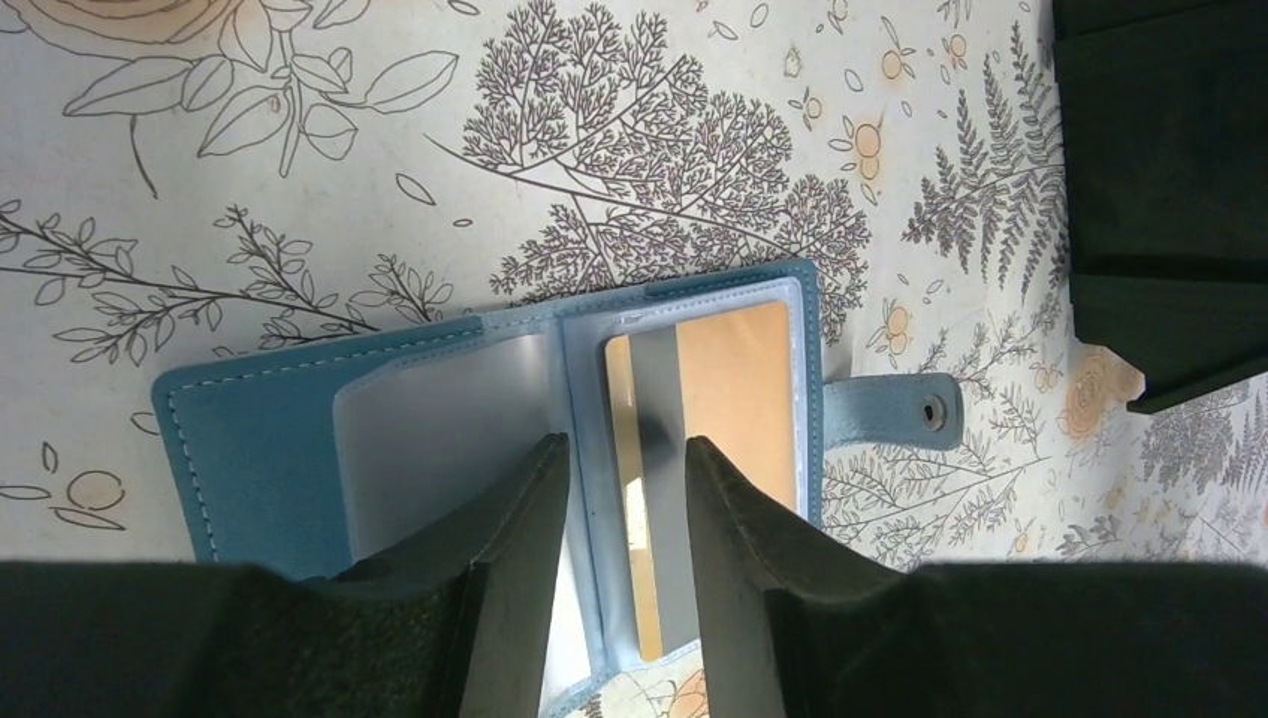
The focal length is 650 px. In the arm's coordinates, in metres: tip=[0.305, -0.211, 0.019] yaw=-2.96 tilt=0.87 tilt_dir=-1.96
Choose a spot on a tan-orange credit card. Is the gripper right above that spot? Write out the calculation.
Tan-orange credit card: at (734, 391)
Where the gripper would land: (617, 441)
Offset right in the image ≈ 0.036 m
Offset up in the image ≈ 0.009 m
Image right, in the arm's axes = (cos(yaw), sin(yaw)) = (cos(-2.96), sin(-2.96)) = (-0.984, -0.181)
Image up, in the arm's axes = (-sin(yaw), cos(yaw)) = (0.181, -0.984)
Move = offset right × image right + offset up × image up = 0.036 × (-0.984, -0.181) + 0.009 × (0.181, -0.984) = (-0.034, -0.015) m
New position = tip + move = (0.305, -0.211) + (-0.034, -0.015) = (0.271, -0.226) m
Length of the move = √((-0.034)² + (-0.015)²) = 0.037 m
Lined up (within 0.02 m)? 0.037 ≥ 0.02, so no
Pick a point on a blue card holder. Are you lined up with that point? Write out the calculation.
Blue card holder: at (256, 436)
Where the gripper would land: (617, 441)
Offset right in the image ≈ -0.073 m
Offset up in the image ≈ 0.012 m
Image right, in the arm's axes = (cos(yaw), sin(yaw)) = (cos(-2.96), sin(-2.96)) = (-0.984, -0.181)
Image up, in the arm's axes = (-sin(yaw), cos(yaw)) = (0.181, -0.984)
Move = offset right × image right + offset up × image up = -0.073 × (-0.984, -0.181) + 0.012 × (0.181, -0.984) = (0.074, 0.001) m
New position = tip + move = (0.305, -0.211) + (0.074, 0.001) = (0.379, -0.210) m
Length of the move = √(0.074² + 0.001²) = 0.074 m
Lined up (within 0.02 m)? 0.074 ≥ 0.02, so no
